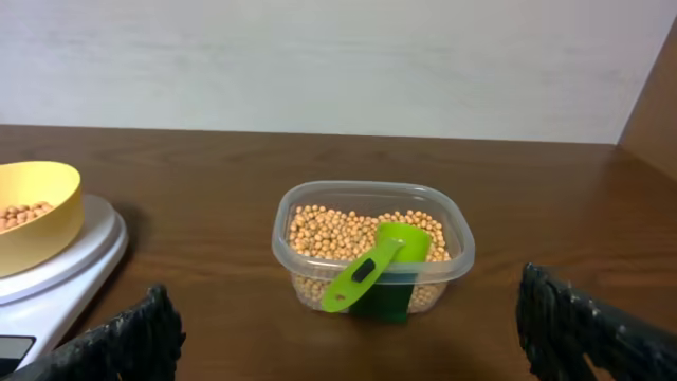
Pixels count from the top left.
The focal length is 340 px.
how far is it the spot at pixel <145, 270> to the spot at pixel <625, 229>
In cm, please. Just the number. 54.7
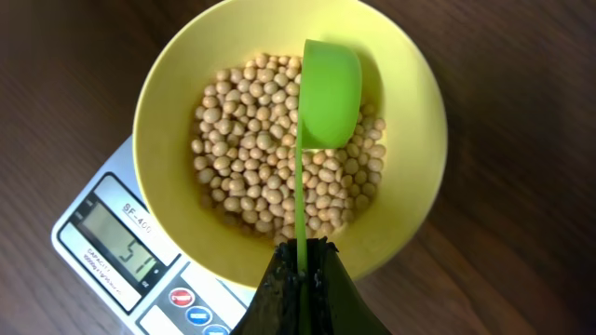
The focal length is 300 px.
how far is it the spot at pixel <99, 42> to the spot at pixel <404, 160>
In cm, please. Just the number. 22.4
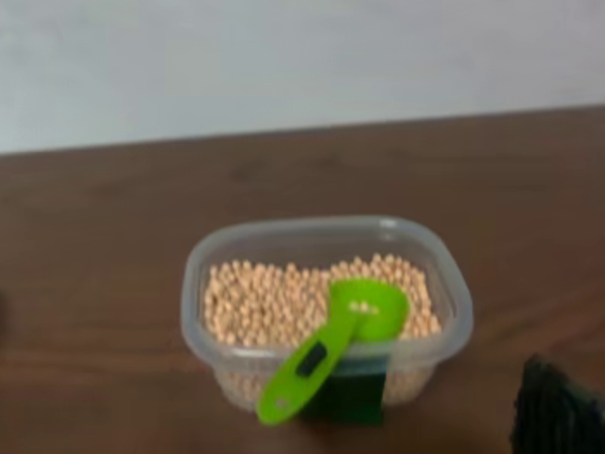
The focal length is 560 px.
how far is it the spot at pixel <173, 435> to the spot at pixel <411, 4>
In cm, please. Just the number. 47.5
